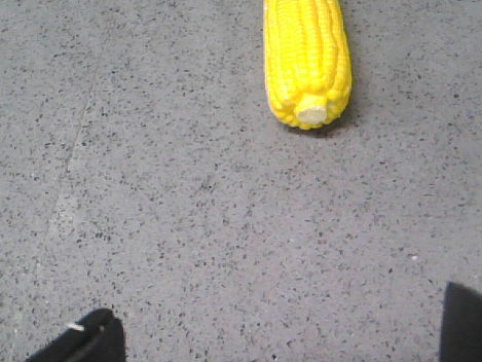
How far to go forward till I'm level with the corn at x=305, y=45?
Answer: 20.3 centimetres
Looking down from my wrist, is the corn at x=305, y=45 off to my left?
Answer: no
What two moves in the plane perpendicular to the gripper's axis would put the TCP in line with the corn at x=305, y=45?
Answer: 1.2 centimetres to the right, 5.3 centimetres up
